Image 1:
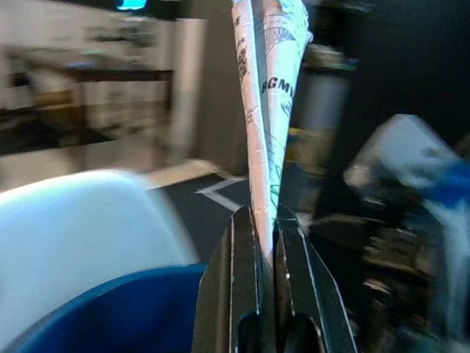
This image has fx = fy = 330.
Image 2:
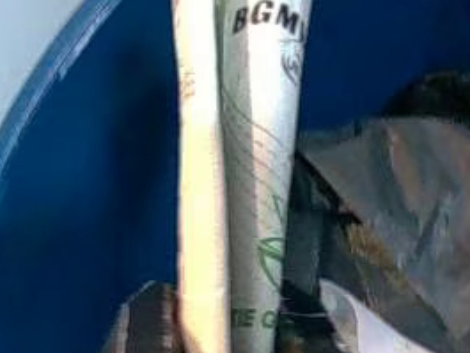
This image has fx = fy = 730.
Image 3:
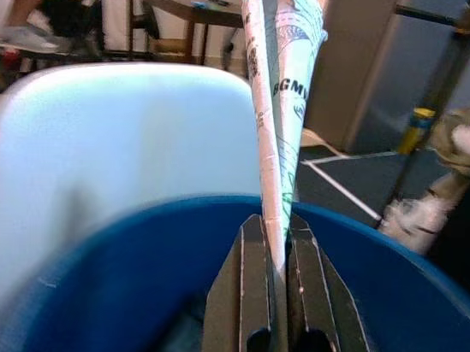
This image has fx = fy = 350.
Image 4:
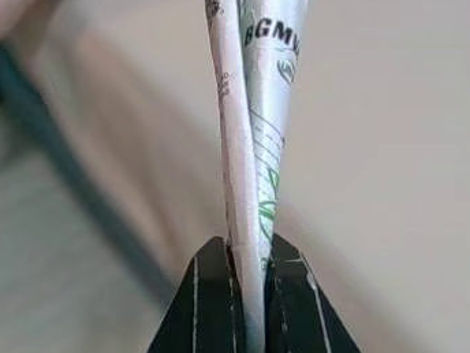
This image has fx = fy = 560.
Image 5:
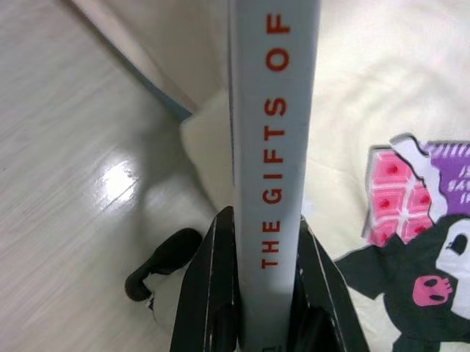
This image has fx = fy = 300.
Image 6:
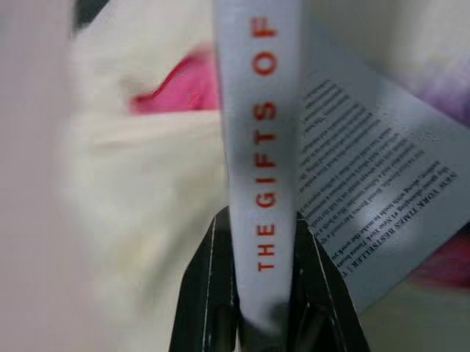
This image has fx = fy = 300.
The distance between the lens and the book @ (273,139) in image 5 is 5.8 cm.
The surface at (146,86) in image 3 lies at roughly 35.2 cm from the camera.
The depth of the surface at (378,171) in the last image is 11.7 cm.
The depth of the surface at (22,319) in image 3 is 19.7 cm.
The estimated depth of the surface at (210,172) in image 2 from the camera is 9.0 cm.
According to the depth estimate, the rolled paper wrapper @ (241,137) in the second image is 9.7 cm from the camera.
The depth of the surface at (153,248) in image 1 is 44.6 cm.
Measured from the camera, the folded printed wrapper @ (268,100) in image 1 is 10.5 cm away.
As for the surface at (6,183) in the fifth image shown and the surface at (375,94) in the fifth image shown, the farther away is the surface at (6,183) in the fifth image shown.
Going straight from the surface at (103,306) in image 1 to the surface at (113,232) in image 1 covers 9.3 cm.
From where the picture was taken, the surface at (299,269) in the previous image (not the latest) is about 7.3 cm away.
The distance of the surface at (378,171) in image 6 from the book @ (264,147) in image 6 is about 7.8 cm.
